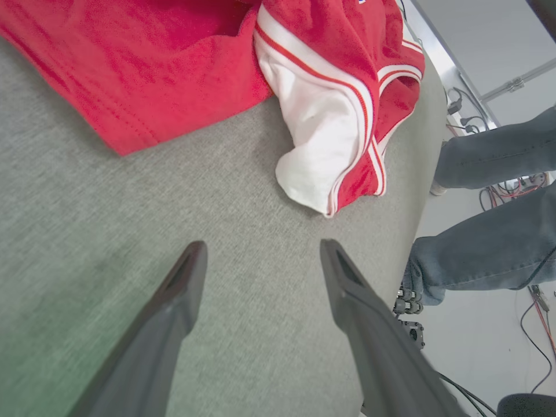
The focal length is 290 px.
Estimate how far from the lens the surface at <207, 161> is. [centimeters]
approximately 15.6 cm
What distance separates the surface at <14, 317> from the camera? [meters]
approximately 0.100 m
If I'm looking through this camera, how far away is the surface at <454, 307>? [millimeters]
approximately 1402 mm
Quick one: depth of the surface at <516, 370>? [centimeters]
approximately 156.0 cm
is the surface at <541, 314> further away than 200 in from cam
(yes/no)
no
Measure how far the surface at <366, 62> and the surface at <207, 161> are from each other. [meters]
approximately 0.106 m
